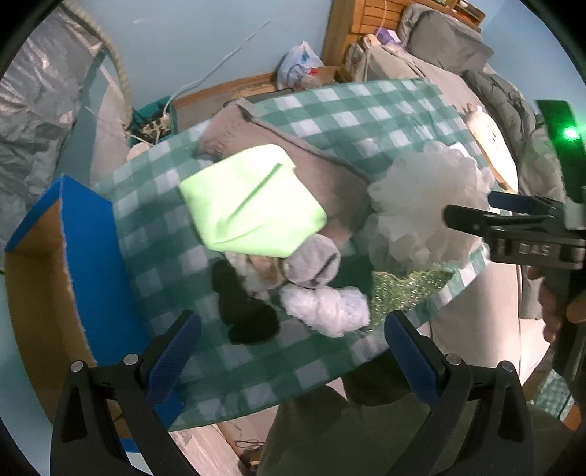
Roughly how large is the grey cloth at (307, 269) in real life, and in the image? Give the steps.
Real size ≈ 5.4 cm
Endpoints: (293, 283), (335, 245)
Size in pixels = √((335 − 293)² + (283 − 245)²) = 57 px
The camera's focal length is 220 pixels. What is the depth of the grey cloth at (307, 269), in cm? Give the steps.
Distance from the camera = focal length × real size / size in pixels = 220 × 5.4 / 57 = 20.8 cm
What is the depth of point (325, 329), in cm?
20.8
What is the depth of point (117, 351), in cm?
15.3
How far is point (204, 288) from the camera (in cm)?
24.3
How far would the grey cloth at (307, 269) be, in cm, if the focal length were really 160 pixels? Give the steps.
Distance from the camera = focal length × real size / size in pixels = 160 × 5.4 / 57 = 15.2 cm
